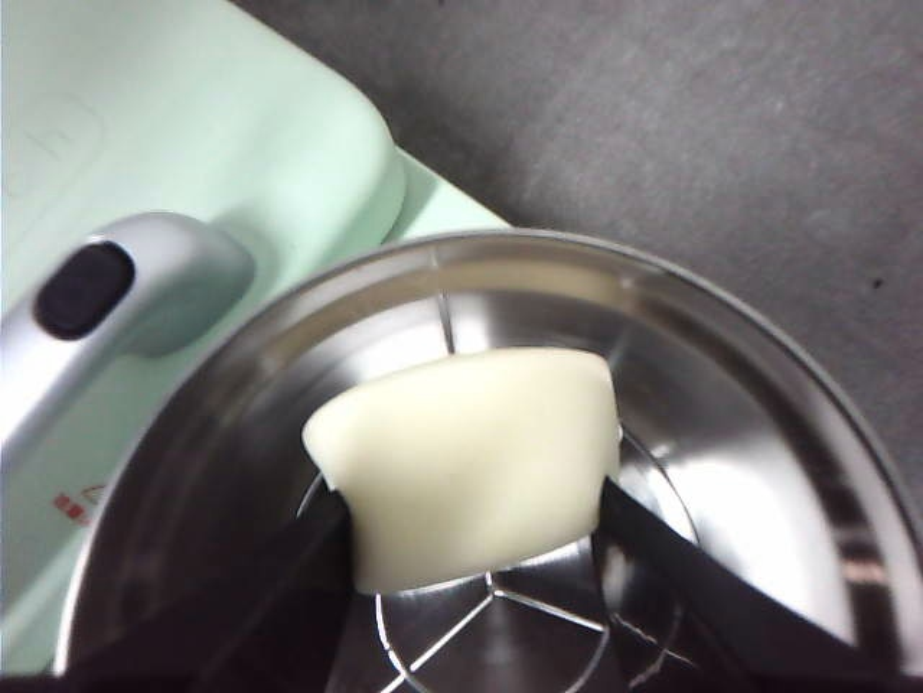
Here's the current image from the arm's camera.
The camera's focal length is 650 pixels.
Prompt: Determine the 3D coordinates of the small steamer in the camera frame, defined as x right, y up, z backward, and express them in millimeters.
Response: 53, -17, -124

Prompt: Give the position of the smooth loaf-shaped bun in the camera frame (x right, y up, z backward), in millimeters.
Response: -2, -19, -108

